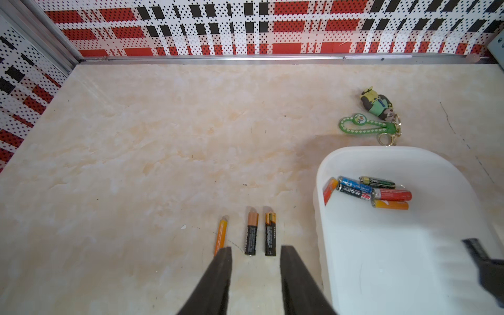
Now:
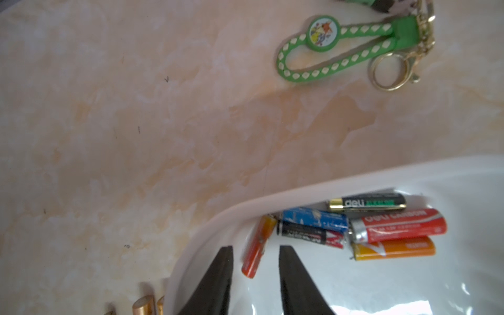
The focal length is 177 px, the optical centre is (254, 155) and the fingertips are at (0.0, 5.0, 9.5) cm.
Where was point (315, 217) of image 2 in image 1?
[357, 183]
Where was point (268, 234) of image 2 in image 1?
[334, 187]
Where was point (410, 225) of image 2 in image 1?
[398, 192]
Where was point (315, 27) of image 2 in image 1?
[356, 116]
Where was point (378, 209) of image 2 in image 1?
[384, 186]
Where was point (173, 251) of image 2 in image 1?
[274, 192]
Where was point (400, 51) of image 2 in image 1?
[389, 133]
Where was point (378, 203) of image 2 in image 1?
[384, 183]
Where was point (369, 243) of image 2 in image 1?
[381, 199]
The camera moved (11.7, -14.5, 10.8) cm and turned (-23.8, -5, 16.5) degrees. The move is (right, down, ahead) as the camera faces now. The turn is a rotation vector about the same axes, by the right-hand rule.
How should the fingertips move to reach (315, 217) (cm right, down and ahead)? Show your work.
Same point in image 1: (357, 183)
Lens distortion: small
With the camera's turn undone = (357, 183) rotated by (23.8, 5, -16.5) degrees = (379, 71)
Disparity in y = 71 - 217 = -146 px
Pixels from centre = 71 - 155 = -84 px
Depth = (focal length × move down - pixels from centre × move ahead) / disparity = (177 × (-14.5) - (-84) × 10.8) / (-146) = (-2566.5 - (-907.2)) / (-146) = -1659.3 / (-146) = 11.4 cm
Right of the camera ≈ 4.0 cm
Down from the camera ≈ 3.7 cm
From the fingertips = (right, down, depth) - fingertips = (4.0, 3.7, 11.4) - (0.0, 5.0, 9.5) = (4.0, -1.3, 1.9) cm
Between the fingers? no
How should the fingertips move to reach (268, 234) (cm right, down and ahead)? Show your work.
Same point in image 1: (334, 187)
Lens distortion: small
With the camera's turn undone = (334, 187) rotated by (23.8, 5, -16.5) degrees = (352, 84)
Disparity in y = 84 - 234 = -150 px
Pixels from centre = 84 - 155 = -71 px
Depth = (focal length × move down - pixels from centre × move ahead) / disparity = (177 × (-14.5) - (-71) × 10.8) / (-150) = (-2566.5 - (-766.8)) / (-150) = -1799.7 / (-150) = 12.0 cm
Right of the camera ≈ 1.0 cm
Down from the camera ≈ 5.0 cm
From the fingertips = (right, down, depth) - fingertips = (1.0, 5.0, 12.0) - (0.0, 5.0, 9.5) = (1.0, 0.0, 2.5) cm
Between the fingers? no
